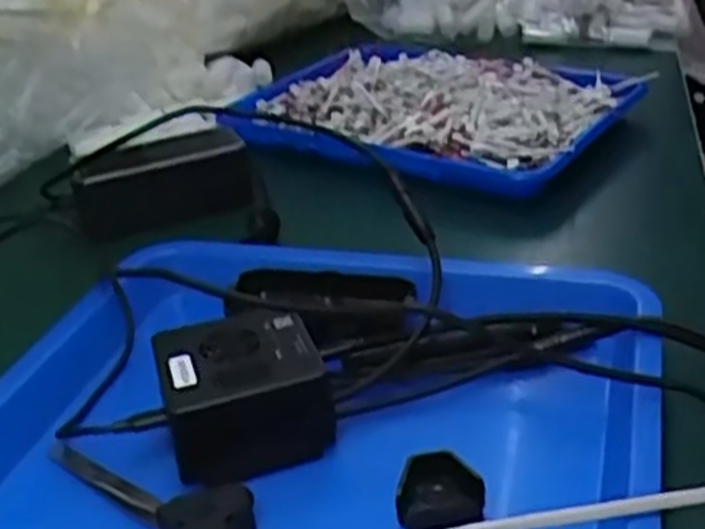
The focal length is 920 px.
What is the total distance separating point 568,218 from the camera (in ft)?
2.192

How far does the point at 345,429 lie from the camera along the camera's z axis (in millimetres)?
464

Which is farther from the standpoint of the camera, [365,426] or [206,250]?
[206,250]

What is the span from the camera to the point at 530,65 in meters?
0.826

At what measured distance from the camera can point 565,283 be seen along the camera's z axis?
0.532 metres

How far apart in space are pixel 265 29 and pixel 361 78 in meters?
0.244

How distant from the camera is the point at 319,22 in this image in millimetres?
1034

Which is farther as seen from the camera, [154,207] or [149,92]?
[149,92]

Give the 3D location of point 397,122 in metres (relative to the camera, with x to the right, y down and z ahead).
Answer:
(0.036, -0.115, 0.745)

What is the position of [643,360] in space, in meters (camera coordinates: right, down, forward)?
(0.159, 0.052, 0.497)

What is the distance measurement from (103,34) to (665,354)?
1.954 feet

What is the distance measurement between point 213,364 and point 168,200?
23.4cm

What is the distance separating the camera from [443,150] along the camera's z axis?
2.356 ft

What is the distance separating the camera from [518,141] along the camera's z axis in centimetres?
71.0

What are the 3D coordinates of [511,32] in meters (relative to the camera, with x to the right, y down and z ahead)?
(0.175, -0.255, 1.008)

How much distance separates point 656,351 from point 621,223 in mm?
192

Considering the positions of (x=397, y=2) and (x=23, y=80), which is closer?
(x=23, y=80)

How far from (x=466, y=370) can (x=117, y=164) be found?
31.8cm

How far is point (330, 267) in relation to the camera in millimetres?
552

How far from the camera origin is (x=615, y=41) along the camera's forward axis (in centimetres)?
98.4

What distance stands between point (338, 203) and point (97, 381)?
0.312m

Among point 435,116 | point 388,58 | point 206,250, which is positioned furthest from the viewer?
point 388,58

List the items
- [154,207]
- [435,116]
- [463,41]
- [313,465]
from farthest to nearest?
[463,41]
[435,116]
[154,207]
[313,465]
